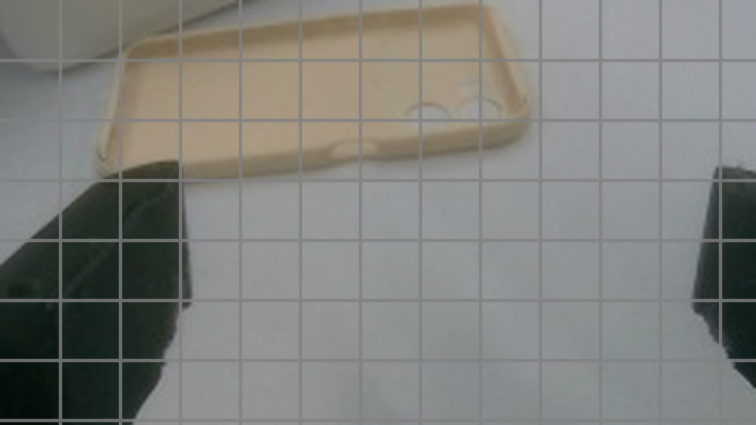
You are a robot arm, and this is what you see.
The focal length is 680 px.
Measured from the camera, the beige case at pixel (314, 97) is 281 millimeters away.
